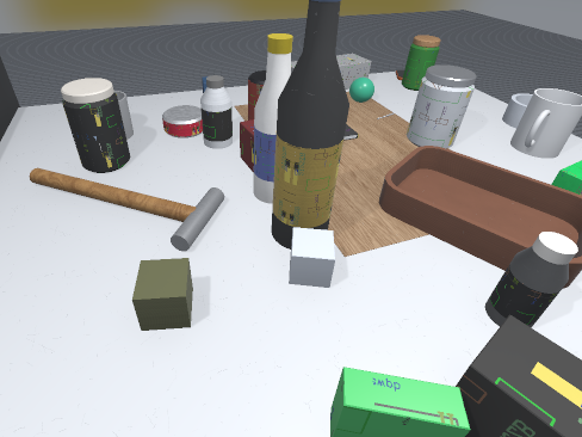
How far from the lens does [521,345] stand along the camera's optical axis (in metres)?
0.307

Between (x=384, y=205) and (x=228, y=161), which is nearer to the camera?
(x=384, y=205)

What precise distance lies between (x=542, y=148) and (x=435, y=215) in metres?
0.351

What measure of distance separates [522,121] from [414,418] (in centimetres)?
64.6

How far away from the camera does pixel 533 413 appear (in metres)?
0.269

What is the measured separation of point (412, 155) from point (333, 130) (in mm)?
269

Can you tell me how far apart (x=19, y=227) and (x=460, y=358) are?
1.823ft

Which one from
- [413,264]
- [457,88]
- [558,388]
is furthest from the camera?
[457,88]

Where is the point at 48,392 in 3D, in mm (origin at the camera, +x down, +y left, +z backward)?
(155, 217, -318)

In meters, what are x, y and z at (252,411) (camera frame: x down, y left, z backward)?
(0.166, 0.035, -0.327)

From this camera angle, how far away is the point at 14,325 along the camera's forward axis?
36.2cm

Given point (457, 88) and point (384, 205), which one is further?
point (457, 88)

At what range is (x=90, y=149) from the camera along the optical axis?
0.544m

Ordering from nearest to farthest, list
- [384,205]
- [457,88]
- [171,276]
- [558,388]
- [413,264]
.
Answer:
[558,388] → [171,276] → [413,264] → [384,205] → [457,88]

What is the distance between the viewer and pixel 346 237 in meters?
0.506

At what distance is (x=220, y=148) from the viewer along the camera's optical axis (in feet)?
2.182

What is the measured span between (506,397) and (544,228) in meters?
0.353

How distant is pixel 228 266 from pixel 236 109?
18.55 inches

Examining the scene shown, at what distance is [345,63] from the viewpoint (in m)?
0.891

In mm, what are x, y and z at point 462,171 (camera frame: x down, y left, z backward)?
(-78, -275, -619)

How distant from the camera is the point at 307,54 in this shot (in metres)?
0.345

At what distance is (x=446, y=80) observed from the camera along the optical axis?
626 millimetres
